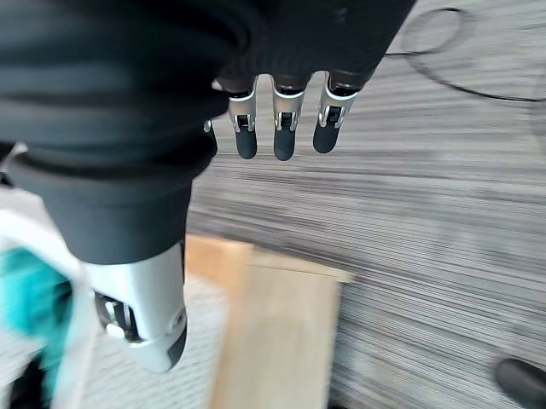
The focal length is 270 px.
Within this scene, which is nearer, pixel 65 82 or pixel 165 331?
pixel 65 82

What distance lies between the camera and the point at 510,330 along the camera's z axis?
1.534 ft

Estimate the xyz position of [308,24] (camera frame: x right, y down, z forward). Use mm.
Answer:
(11, -44, 61)

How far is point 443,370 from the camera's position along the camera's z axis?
506 mm

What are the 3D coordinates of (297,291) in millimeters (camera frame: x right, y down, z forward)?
(53, 106, 381)

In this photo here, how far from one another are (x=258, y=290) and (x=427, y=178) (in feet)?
1.658

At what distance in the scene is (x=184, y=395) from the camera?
229mm

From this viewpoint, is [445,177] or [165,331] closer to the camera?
[165,331]

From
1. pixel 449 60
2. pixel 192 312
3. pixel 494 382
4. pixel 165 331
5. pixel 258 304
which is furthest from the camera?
pixel 449 60

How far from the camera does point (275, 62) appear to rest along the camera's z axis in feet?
0.248

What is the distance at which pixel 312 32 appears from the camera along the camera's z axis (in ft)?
0.209

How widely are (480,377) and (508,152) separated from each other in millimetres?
430

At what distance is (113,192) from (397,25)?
0.264ft

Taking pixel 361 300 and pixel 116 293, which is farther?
pixel 361 300

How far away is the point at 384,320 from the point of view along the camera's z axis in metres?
0.576

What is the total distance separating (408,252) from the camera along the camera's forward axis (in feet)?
1.916

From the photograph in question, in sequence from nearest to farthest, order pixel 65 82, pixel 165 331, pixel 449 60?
pixel 65 82 → pixel 165 331 → pixel 449 60

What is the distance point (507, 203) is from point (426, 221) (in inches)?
5.38

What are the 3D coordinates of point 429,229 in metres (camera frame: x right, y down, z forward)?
(0.361, 0.026, 0.574)

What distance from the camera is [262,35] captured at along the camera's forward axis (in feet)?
0.202

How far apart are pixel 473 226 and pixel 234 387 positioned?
1.775 feet

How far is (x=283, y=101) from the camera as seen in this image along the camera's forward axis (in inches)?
5.75

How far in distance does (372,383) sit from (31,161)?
684 mm
